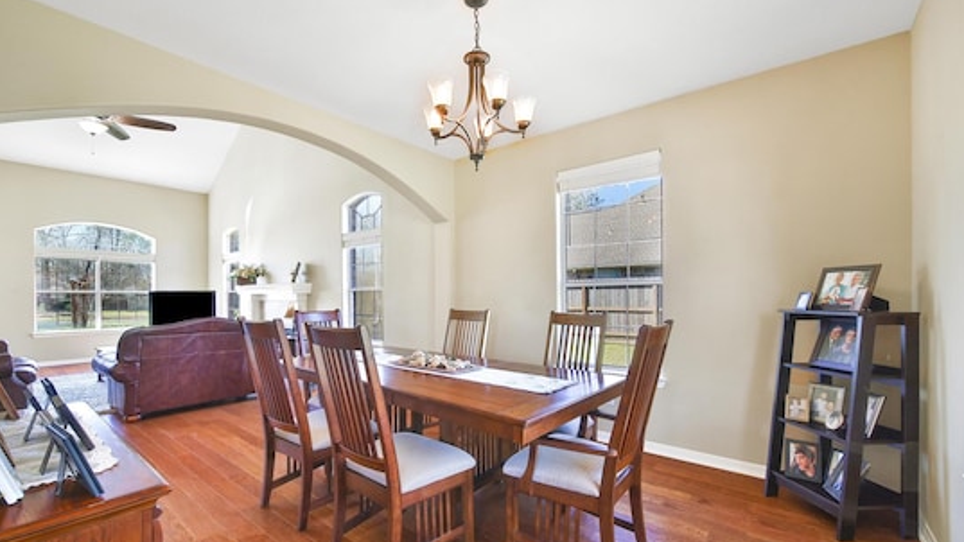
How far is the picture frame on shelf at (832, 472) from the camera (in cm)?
225.6
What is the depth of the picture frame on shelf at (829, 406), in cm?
233.2
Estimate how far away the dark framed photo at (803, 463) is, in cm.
244.4
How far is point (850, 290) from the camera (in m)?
2.32
